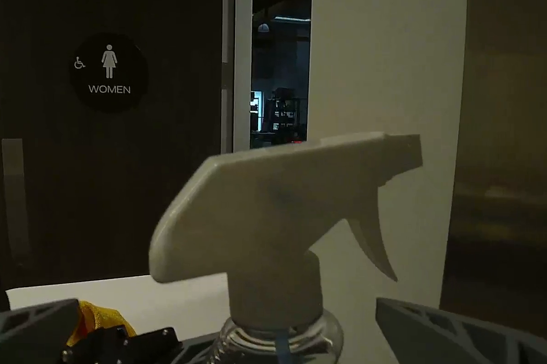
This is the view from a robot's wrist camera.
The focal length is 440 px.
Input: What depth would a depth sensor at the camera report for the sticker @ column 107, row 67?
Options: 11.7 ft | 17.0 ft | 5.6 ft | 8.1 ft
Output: 5.6 ft
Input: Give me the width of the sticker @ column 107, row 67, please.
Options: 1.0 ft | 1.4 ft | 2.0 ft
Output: 1.0 ft
